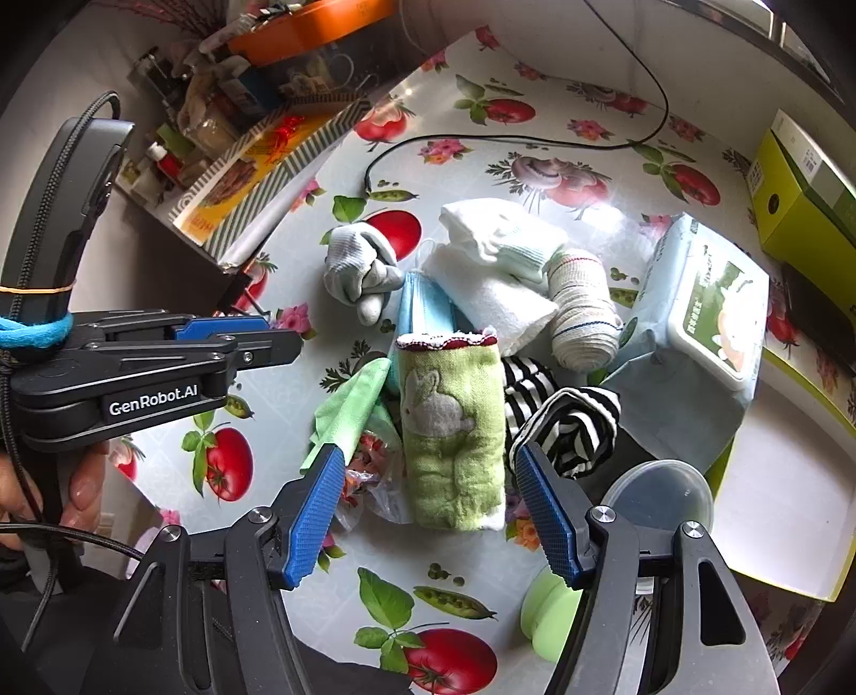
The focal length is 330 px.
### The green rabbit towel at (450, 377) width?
0.055 meters

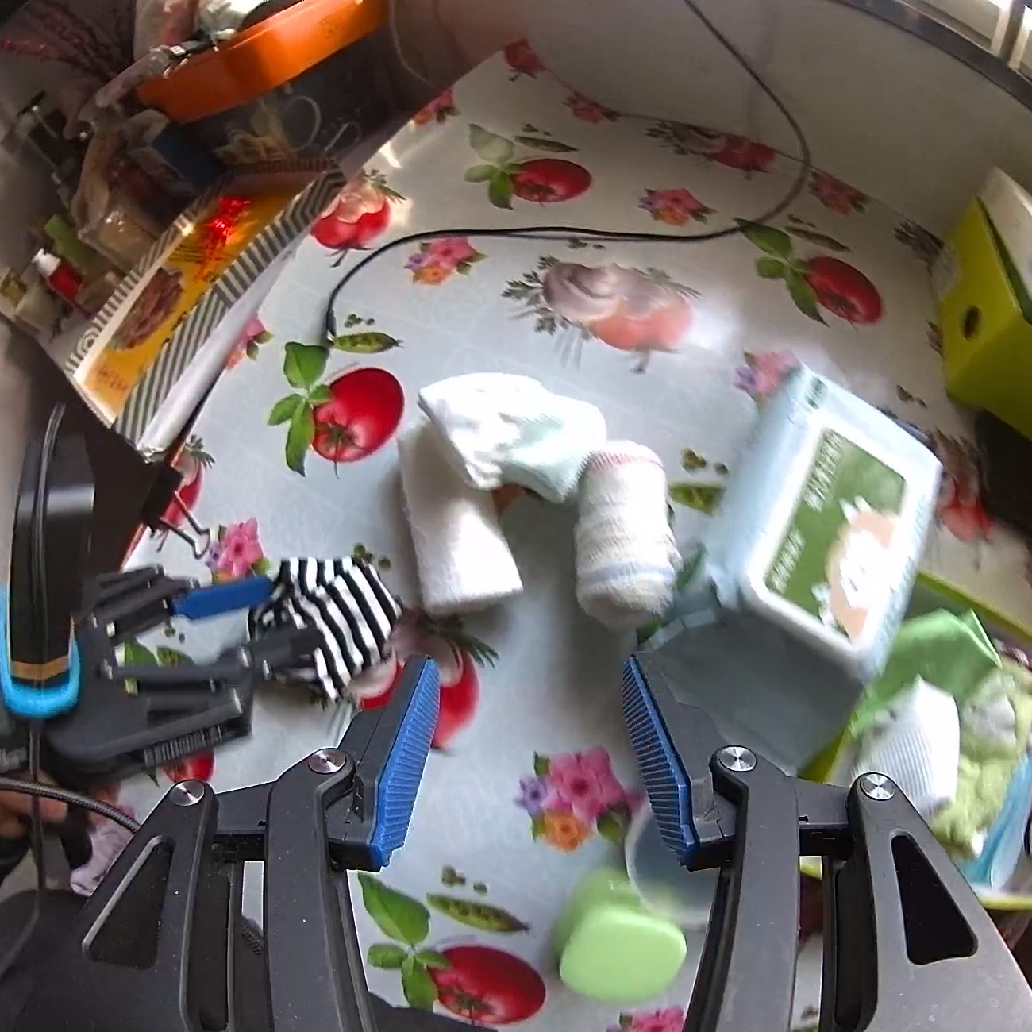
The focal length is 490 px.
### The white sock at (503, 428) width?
0.051 meters

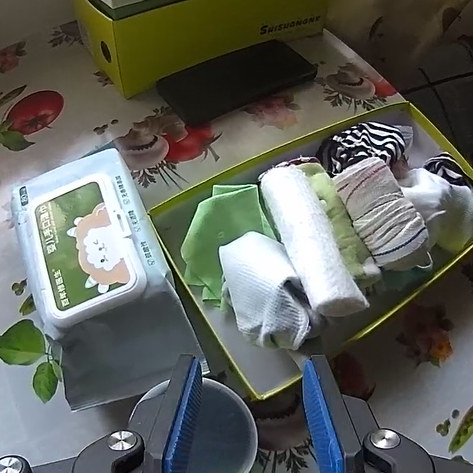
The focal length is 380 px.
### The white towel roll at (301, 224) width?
0.030 meters

